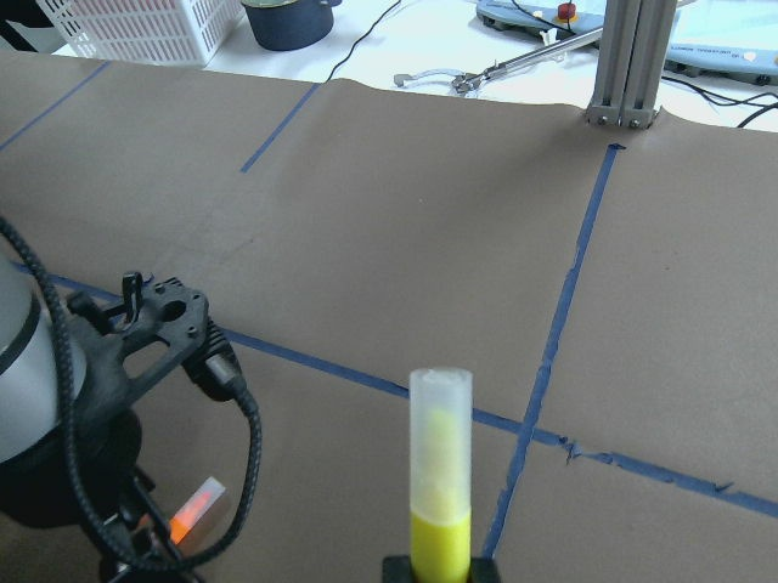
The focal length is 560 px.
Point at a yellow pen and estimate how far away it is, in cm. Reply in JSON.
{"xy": [441, 391], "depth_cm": 13.7}
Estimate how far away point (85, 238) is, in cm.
63.3
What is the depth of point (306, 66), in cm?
101.9
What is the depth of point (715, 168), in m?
0.552
